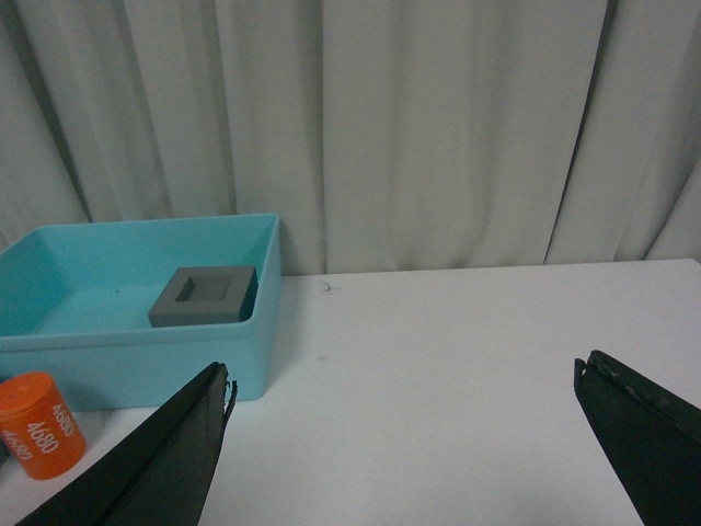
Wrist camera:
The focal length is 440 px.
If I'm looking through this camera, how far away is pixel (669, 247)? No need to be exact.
about 636 mm
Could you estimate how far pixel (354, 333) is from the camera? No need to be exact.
about 520 mm
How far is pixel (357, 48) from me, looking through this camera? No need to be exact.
about 461 mm
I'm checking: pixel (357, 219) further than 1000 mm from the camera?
no
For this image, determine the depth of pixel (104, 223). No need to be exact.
about 562 mm
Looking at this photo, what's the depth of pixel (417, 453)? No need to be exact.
about 381 mm
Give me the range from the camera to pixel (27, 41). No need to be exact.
about 478 mm
